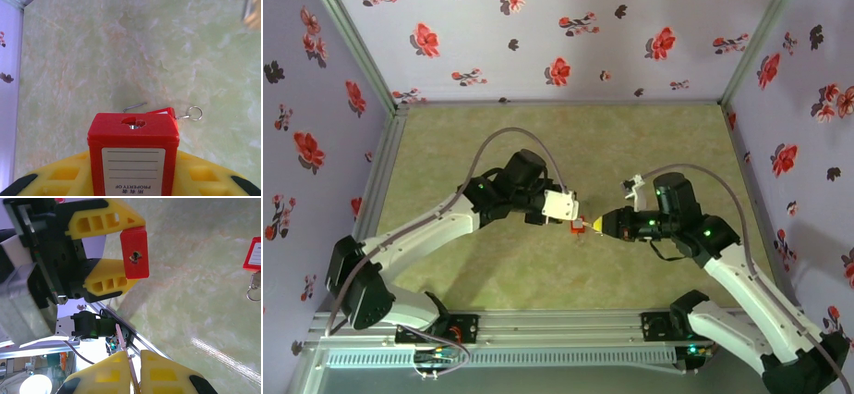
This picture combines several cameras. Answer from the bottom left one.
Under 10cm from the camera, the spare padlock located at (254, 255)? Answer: no
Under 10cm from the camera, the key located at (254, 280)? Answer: no
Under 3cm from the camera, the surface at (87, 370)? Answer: no
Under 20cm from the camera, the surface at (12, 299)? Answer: yes
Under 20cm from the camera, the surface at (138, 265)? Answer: yes
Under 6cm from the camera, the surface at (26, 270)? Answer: no
